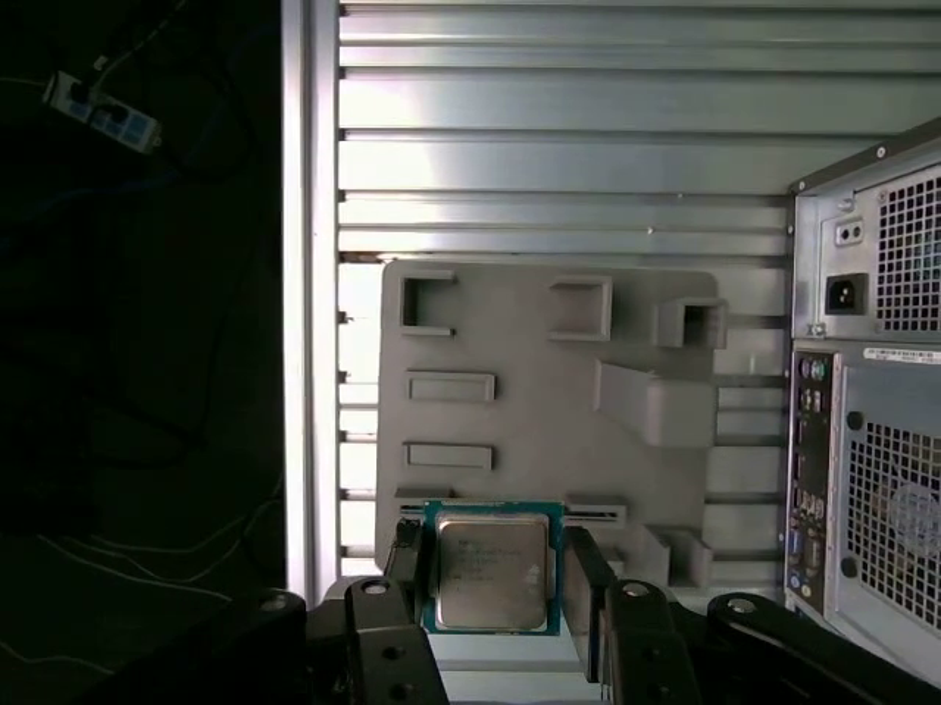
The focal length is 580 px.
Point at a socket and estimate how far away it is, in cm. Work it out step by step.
Pixel: (136, 131)
Endpoints: (50, 85), (159, 143)
Size in pixels = sqrt((159 - 50)**2 + (143 - 85)**2) = 123 px
Actual size ~ 25.4 cm
Depth = focal length * actual size / size in pixels = 580 * 25.4 / 123 = 119.8 cm
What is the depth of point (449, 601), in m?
0.15
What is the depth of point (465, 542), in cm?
15.5
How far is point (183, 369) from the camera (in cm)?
123.3
